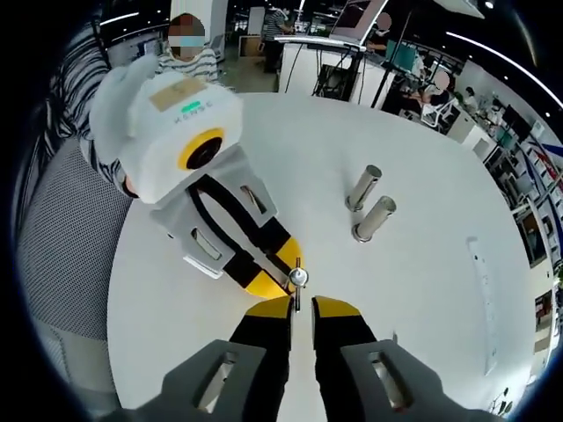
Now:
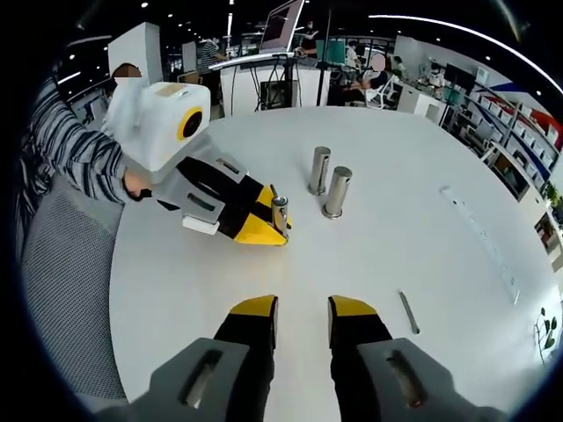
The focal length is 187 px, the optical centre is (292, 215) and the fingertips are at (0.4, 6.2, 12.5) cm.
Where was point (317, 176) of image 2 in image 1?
[359, 192]
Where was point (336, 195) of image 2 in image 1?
[372, 222]
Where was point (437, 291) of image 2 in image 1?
[426, 340]
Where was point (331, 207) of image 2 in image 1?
[363, 230]
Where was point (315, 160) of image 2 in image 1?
[362, 178]
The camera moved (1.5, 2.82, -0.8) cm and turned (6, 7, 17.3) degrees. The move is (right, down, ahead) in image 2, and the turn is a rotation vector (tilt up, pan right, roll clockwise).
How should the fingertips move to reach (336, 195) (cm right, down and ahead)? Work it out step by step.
In image 1: (372, 222)
Lens distortion: small
With the camera's turn undone = (372, 222) rotated by (-6, -7, -17.3) degrees = (348, 221)
Shift in y = 221 - 195 = 26 px
Pixels from centre = 221 - 215 = 6 px
Depth = (focal length * move down - pixels from centre * move ahead) / shift = (187 * 2.82 - 6 * (-0.8)) / 26 = (527.34 - (-4.8)) / 26 = 532.14 / 26 = 20.5 cm
Right of the camera = (x - centre x) * depth / focal length = (336 - 292) * 20.5 / 187 = 4.8 cm
Down from the camera = (y - centre y) * depth / focal length = (195 - 215) * 20.5 / 187 = -2.2 cm
From the fingertips = (right, down, depth) - fingertips = (4.8, -2.2, 20.5) - (0.4, 6.2, 12.5) = (4.4, -8.4, 8.0) cm
Would closing now pinch that exact spot? no
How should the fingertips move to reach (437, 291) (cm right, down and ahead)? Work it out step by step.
In image 1: (426, 340)
Lens distortion: too large to triangulate
Depth by eye ≈ 16.0 cm
Right of the camera ≈ 17.5 cm
Down from the camera ≈ 9.2 cm
From the fingertips = (right, down, depth) - fingertips = (17.5, 9.2, 16.0) - (0.4, 6.2, 12.5) = (17.1, 3.0, 3.5) cm
Would closing now pinch that exact spot? no
